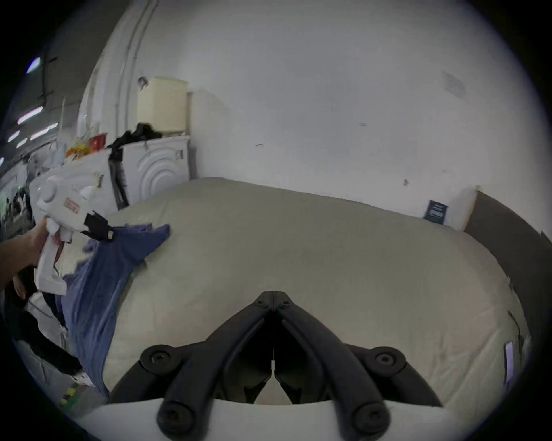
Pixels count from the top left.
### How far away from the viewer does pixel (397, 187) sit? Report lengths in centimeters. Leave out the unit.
80.7

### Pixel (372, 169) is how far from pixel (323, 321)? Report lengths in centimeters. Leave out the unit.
89.8

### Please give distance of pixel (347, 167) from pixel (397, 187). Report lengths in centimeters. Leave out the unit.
34.4

